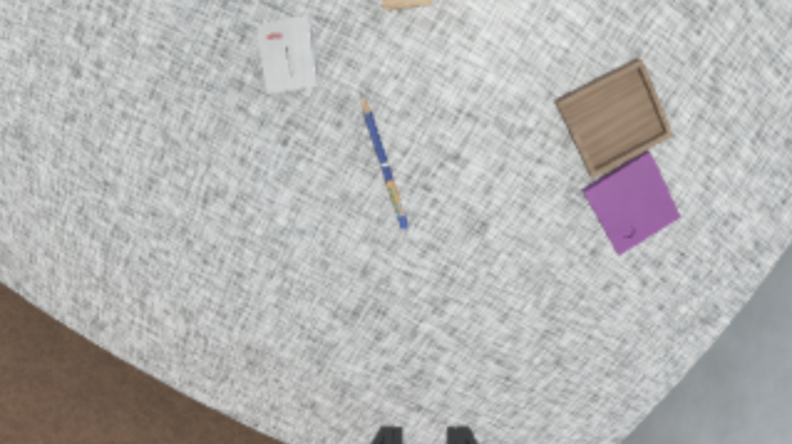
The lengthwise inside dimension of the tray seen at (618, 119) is 7.3 cm.
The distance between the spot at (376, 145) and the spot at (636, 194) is 23.2 cm.
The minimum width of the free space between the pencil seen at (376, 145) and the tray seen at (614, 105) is 14.7 cm.
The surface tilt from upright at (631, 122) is 90°.
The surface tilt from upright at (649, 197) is 90°.
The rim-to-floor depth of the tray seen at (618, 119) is 1.0 cm.
